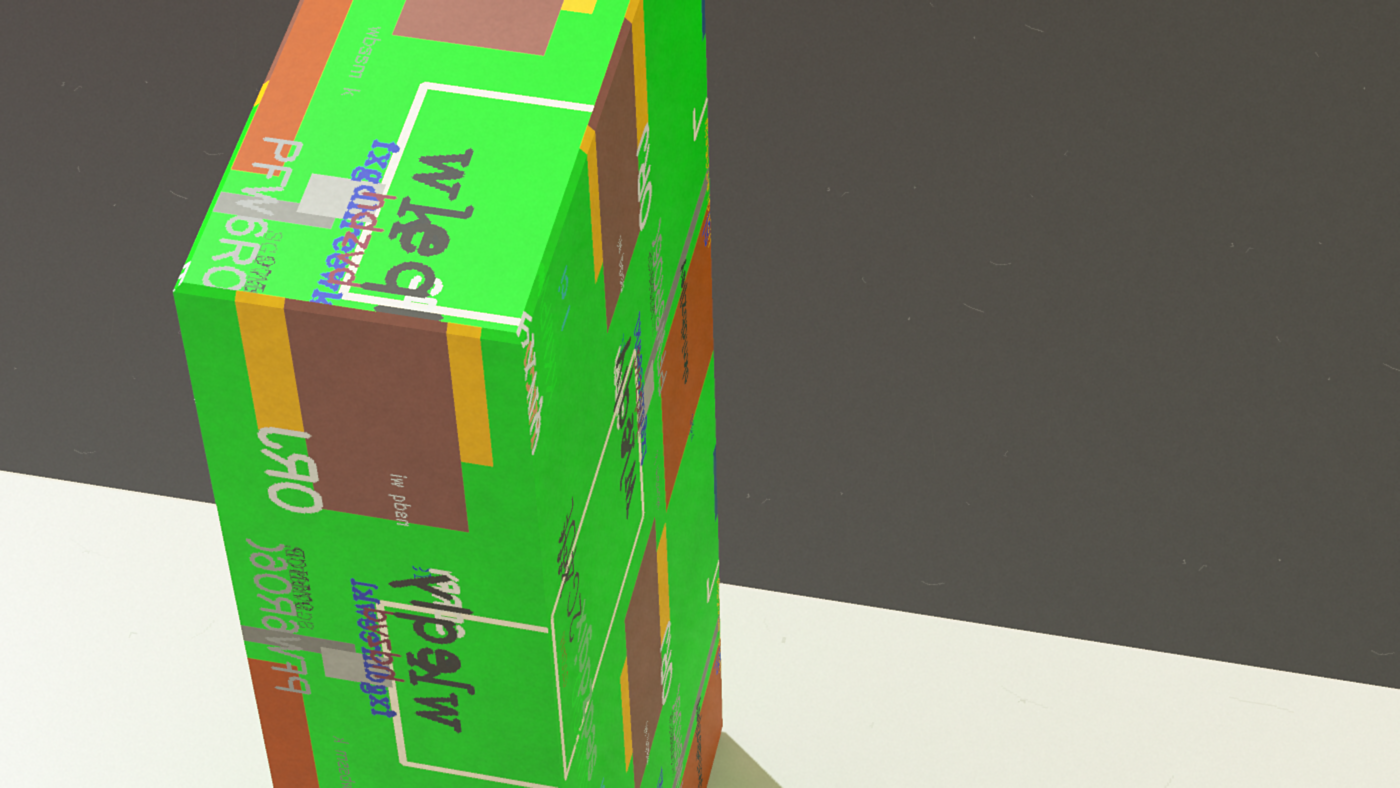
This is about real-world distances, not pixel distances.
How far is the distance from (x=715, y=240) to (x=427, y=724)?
1.158 m

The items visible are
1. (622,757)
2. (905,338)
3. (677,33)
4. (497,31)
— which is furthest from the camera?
(905,338)

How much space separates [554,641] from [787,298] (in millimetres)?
1146

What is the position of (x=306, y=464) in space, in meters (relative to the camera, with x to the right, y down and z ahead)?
(-0.042, 0.008, 0.361)

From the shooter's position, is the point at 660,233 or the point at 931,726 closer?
the point at 660,233

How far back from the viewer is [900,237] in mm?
1544

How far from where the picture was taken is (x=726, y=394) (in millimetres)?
1484

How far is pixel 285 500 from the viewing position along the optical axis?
0.366 metres

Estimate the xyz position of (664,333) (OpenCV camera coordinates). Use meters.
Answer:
(-0.004, -0.007, 0.419)

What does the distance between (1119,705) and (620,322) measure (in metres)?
0.168

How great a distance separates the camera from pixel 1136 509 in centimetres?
143.7

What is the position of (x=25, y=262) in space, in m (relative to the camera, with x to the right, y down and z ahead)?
(-0.308, -0.060, 1.544)

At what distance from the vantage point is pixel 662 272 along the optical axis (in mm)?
411

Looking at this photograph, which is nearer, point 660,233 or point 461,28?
point 461,28

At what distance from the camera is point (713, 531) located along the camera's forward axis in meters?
0.485

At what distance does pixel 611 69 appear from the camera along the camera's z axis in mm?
363

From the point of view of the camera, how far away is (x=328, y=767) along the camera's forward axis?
1.327 ft

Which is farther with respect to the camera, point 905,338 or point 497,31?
point 905,338

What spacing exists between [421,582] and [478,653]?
1.3 cm

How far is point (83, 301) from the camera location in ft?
5.013

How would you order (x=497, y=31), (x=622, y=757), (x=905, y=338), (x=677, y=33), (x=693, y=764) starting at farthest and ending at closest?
(x=905, y=338) → (x=693, y=764) → (x=622, y=757) → (x=677, y=33) → (x=497, y=31)

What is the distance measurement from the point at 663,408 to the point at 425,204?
0.083m
